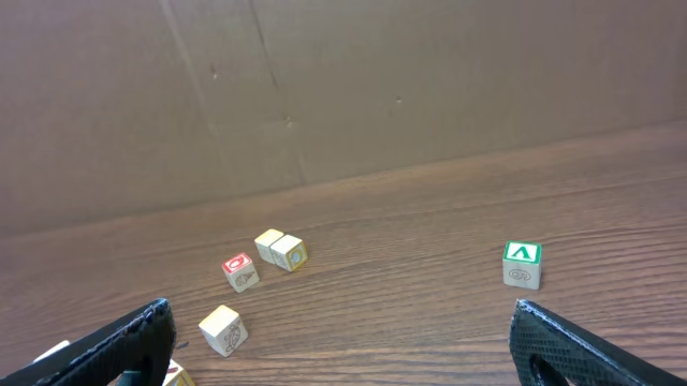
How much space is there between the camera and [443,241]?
0.410 m

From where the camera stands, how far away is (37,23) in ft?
1.865

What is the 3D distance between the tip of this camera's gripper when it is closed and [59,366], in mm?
60

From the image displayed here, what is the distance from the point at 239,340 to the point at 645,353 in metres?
0.330

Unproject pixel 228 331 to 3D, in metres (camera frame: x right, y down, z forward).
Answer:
(-0.106, 0.132, 0.327)

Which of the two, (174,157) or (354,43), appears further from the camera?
(174,157)

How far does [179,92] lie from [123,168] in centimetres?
21.1

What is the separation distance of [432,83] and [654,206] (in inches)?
12.67

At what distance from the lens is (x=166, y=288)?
45.6 centimetres

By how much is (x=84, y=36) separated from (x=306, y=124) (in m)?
0.393

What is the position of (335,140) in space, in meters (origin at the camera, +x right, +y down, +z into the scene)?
(-0.009, -0.088, 0.607)

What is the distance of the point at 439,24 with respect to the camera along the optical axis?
1.669 ft

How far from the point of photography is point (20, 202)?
0.750m

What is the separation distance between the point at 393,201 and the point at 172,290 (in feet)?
1.074

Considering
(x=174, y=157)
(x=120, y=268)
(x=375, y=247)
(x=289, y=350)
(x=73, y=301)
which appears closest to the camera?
(x=289, y=350)

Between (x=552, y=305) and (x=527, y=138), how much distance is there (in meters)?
0.352

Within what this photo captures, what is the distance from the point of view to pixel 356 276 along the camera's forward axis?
0.393 meters

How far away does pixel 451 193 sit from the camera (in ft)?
1.657

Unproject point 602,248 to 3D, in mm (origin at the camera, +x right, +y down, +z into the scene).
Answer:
(261, 56, 343)

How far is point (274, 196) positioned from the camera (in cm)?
63.9

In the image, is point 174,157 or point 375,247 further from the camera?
point 174,157

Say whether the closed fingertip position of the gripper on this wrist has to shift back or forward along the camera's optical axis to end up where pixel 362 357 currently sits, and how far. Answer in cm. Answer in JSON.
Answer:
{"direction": "forward", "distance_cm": 20.3}

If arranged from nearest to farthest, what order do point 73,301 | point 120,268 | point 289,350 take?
1. point 289,350
2. point 73,301
3. point 120,268

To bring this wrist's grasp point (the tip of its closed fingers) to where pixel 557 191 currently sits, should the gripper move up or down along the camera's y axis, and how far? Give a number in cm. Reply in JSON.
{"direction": "up", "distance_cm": 3.5}

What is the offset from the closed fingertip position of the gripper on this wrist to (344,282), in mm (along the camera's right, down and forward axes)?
(4, 67, 294)

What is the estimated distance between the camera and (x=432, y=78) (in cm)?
54.5

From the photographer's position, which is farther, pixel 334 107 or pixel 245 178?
pixel 245 178
